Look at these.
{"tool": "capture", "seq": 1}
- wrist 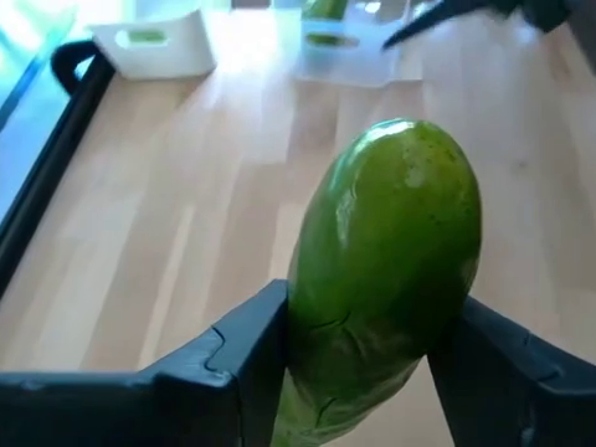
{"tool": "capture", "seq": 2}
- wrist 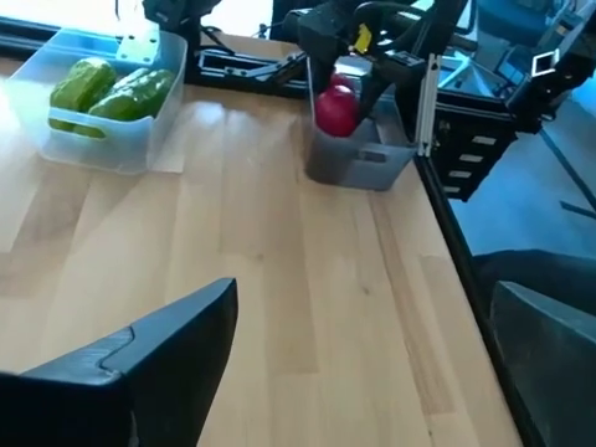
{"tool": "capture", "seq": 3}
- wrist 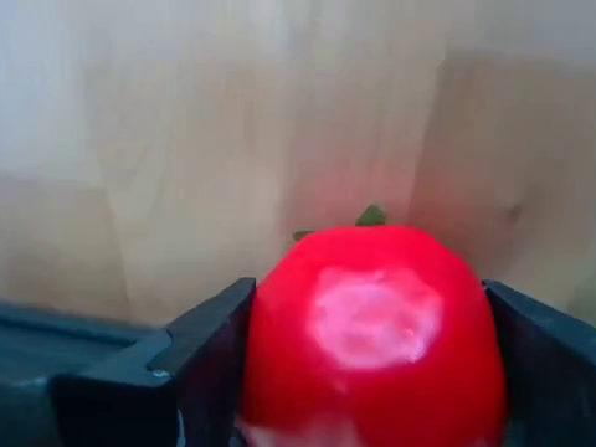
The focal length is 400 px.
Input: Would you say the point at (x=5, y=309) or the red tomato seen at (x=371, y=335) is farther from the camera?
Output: point at (x=5, y=309)
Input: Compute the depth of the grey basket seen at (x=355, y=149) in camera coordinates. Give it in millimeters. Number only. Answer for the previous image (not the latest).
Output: 478
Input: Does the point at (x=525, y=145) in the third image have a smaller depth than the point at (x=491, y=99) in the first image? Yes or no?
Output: yes
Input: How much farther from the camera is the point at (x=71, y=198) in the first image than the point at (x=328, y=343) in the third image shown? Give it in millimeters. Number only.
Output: 345
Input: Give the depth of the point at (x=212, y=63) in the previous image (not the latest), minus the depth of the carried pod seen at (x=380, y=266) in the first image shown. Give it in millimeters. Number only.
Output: 549
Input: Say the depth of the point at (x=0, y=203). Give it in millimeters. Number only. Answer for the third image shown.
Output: 148
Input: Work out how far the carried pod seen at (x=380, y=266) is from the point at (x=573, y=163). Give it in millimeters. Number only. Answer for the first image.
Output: 389
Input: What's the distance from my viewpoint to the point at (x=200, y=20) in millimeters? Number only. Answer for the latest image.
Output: 104
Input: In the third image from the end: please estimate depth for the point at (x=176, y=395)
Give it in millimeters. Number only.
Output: 43
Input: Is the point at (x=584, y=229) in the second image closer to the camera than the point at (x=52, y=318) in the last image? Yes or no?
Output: no
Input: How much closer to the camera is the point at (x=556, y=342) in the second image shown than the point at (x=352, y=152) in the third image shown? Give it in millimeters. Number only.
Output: 43
